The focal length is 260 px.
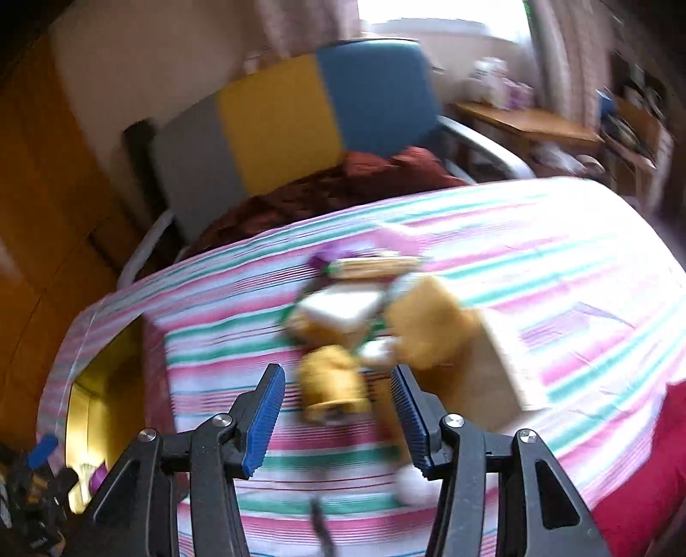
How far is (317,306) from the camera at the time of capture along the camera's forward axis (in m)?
0.25

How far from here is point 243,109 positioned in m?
0.71

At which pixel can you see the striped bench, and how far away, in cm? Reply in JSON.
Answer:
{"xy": [558, 274], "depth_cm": 24.9}

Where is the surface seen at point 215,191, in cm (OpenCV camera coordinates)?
(-47.1, -41.7, 88.4)

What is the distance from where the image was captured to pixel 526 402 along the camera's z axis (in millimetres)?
126

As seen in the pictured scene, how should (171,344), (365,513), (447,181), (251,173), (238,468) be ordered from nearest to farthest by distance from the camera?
(238,468), (365,513), (171,344), (447,181), (251,173)

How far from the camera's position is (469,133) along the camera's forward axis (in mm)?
631

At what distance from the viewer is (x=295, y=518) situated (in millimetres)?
162

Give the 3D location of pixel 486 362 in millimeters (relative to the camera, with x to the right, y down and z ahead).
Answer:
(107, 45, 163)

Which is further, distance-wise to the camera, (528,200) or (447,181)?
(447,181)

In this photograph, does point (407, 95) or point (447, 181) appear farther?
point (407, 95)

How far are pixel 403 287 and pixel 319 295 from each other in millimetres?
85

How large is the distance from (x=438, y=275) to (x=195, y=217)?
3.308 ft

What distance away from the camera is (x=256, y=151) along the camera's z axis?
2.623 feet

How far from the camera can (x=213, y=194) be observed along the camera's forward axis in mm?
890

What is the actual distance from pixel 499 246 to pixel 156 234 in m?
1.08

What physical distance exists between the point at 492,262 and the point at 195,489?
13.95 inches

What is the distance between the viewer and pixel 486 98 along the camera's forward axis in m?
0.76
